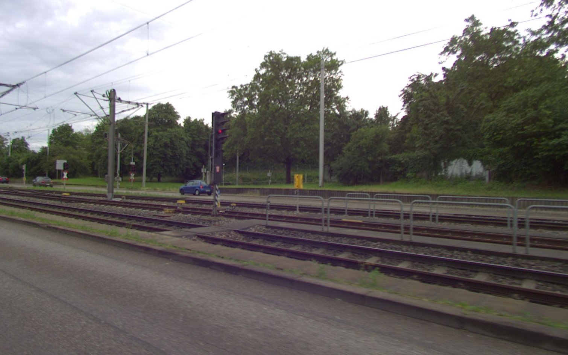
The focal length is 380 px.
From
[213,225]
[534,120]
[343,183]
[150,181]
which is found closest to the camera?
[213,225]

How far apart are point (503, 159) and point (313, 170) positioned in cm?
5053

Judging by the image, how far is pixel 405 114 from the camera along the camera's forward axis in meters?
46.1

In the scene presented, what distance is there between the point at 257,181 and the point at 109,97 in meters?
44.9

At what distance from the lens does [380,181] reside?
113 feet

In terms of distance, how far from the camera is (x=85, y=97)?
2510cm

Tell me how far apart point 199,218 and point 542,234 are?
34.7 ft

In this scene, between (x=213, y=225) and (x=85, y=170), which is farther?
(x=85, y=170)

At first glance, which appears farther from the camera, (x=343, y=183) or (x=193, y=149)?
(x=193, y=149)

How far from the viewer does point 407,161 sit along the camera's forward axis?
31520 millimetres

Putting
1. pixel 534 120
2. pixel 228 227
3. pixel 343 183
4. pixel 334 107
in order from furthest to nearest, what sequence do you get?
pixel 334 107 > pixel 343 183 > pixel 534 120 > pixel 228 227

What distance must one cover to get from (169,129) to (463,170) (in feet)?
180

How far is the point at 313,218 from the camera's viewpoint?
14.6 meters

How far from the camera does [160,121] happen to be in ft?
227

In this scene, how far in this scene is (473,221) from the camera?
13.4 metres

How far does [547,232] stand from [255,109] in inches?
1498

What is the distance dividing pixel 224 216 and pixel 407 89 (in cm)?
3509

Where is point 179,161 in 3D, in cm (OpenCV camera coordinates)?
(-1945, -291, 6806)

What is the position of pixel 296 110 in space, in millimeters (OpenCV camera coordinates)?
(1288, -6797, 39548)

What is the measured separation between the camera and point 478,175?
27.1 m

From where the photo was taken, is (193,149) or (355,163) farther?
(193,149)

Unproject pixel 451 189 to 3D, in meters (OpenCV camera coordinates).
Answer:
(10.79, 0.75, 25.54)

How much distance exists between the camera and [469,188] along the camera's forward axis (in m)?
24.7
